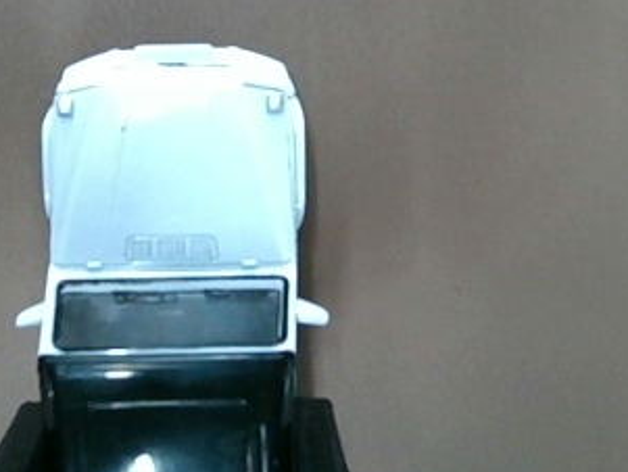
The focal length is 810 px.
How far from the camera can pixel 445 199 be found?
18.5 cm

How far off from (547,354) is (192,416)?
0.093m

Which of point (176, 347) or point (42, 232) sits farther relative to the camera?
point (42, 232)

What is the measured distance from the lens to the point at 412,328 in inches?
7.50

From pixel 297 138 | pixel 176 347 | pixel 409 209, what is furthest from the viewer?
pixel 409 209

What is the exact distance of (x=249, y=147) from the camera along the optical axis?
0.149 m

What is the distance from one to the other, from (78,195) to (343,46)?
6.7 centimetres

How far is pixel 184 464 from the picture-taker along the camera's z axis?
0.138m

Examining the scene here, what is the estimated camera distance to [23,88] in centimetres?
16.9

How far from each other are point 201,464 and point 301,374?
5.4 centimetres

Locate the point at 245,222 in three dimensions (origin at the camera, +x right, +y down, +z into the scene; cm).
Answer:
(-1.3, -0.3, 14.9)

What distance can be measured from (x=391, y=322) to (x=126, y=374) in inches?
2.85

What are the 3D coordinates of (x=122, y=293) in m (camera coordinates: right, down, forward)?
(-0.034, 0.010, 0.143)

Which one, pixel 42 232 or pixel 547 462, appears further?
pixel 547 462

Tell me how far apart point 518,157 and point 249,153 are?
0.220ft

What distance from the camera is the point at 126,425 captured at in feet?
0.449

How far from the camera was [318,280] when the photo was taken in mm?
186

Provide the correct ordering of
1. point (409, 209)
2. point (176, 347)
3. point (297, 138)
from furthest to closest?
point (409, 209) → point (297, 138) → point (176, 347)

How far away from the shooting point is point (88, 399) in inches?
5.35

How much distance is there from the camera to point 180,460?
138mm

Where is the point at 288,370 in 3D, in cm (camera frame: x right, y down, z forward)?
(-0.5, 2.3, 14.1)

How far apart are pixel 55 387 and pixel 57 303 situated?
0.015 metres
